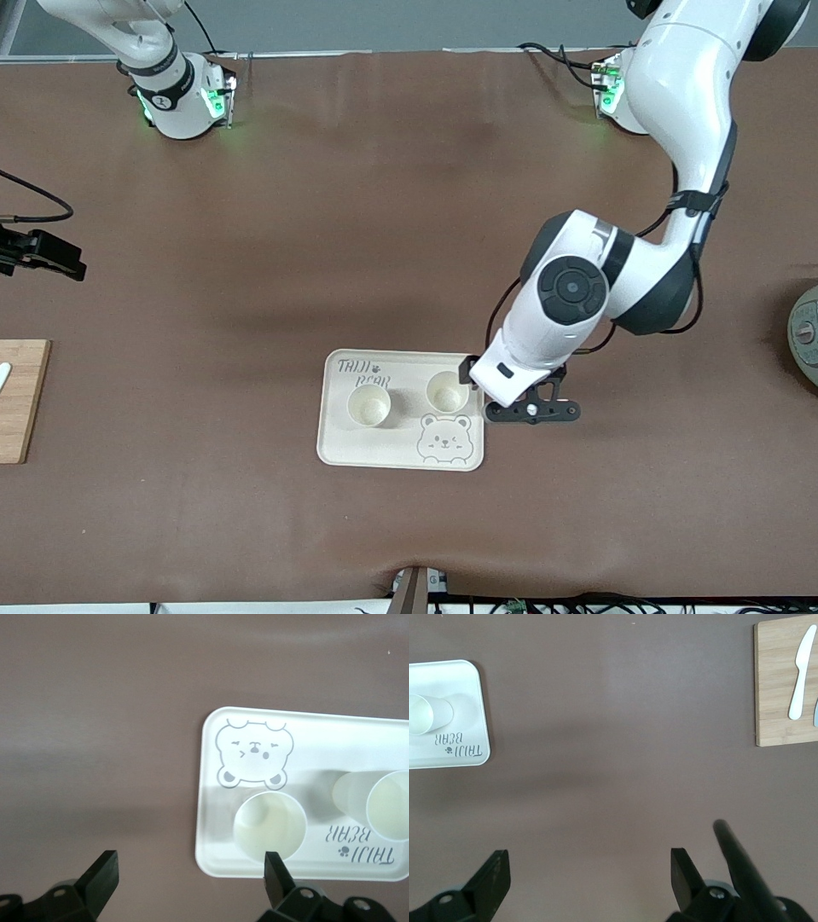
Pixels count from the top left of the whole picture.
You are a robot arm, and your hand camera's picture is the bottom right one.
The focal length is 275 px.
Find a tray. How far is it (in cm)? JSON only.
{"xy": [457, 751], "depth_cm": 59.6}
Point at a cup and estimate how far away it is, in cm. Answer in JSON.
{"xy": [414, 715], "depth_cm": 53.9}
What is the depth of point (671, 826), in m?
0.611
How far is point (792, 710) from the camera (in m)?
0.535
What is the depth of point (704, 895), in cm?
10.2
